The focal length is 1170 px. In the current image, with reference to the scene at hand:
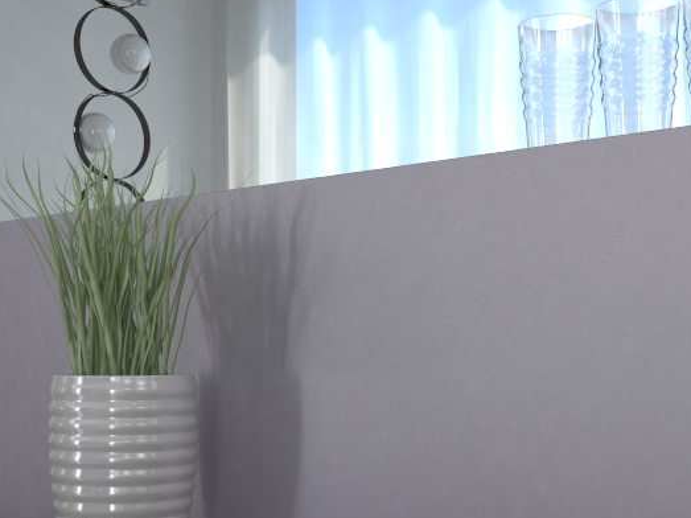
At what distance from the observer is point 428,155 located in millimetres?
4907

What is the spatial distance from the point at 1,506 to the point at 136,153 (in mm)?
4124

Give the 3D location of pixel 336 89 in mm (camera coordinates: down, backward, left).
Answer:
(-744, -5205, 40)

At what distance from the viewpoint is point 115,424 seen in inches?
44.0

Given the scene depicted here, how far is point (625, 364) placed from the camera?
3.12 ft

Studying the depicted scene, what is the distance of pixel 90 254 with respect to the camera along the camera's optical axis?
114 centimetres

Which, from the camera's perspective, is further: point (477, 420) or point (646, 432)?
point (477, 420)

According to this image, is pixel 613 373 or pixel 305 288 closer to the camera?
pixel 613 373

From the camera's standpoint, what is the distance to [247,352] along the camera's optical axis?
4.12 ft

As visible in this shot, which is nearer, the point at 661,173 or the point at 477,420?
the point at 661,173

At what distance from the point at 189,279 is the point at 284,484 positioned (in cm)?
27

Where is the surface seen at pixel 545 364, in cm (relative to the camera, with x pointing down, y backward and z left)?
(9, -100, -17)

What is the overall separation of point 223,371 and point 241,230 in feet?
0.51

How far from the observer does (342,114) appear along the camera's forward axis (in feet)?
17.0

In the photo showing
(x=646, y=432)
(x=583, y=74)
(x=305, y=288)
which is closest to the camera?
(x=646, y=432)

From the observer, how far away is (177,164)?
574cm

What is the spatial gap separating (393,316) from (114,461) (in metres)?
0.30

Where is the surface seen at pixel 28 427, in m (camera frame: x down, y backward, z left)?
(0.22, -1.53, 0.41)

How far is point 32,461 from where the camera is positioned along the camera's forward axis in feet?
4.97

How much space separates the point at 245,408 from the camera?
4.11 feet

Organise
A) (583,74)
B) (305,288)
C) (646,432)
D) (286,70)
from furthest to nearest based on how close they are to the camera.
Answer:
(286,70)
(305,288)
(583,74)
(646,432)

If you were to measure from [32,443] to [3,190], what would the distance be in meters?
3.70

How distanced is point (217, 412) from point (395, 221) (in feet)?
1.05
